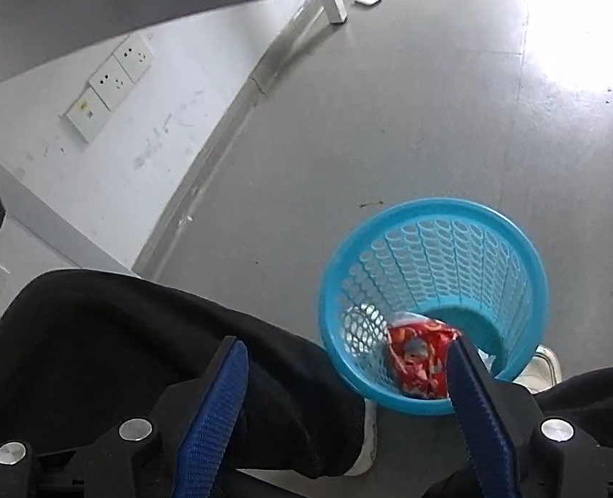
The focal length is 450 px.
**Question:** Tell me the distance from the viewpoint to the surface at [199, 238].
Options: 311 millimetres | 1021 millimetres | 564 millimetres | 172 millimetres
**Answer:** 1021 millimetres

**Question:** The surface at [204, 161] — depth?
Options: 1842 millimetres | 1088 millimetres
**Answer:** 1088 millimetres

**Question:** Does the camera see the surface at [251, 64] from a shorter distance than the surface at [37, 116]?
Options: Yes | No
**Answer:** No

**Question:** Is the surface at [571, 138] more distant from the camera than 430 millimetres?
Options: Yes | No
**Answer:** Yes

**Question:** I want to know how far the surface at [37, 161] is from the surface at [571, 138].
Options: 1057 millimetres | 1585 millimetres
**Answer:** 1057 millimetres

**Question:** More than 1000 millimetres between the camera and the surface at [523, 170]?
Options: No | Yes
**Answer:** No

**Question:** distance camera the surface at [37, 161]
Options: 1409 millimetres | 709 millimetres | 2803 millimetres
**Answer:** 709 millimetres

